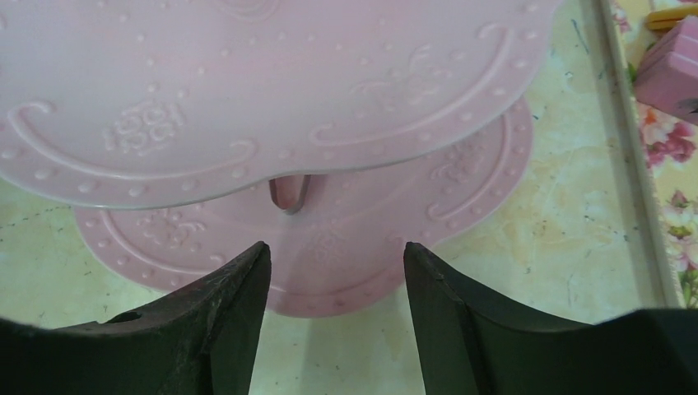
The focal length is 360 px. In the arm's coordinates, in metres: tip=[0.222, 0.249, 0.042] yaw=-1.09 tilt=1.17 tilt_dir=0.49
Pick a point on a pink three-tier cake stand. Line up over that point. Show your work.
Pink three-tier cake stand: at (183, 102)
Going straight down, the gripper lands at: (339, 248)
Gap right in the picture ≈ -0.035 m
Gap up in the picture ≈ 0.023 m
Picture right, in the arm's axes = (cos(yaw), sin(yaw)) = (cos(-1.09), sin(-1.09)) = (0.462, -0.887)
Picture up, in the arm's axes = (-sin(yaw), cos(yaw)) = (0.887, 0.462)
Move = gap right × picture right + gap up × picture up = -0.035 × (0.462, -0.887) + 0.023 × (0.887, 0.462) = (0.004, 0.042) m
Goal = tip + move = (0.222, 0.249) + (0.004, 0.042) = (0.226, 0.291) m
Length of the move = √(0.004² + 0.042²) = 0.042 m
Lined up to begin with (within 0.02 m)? 0.042 ≥ 0.02, so no
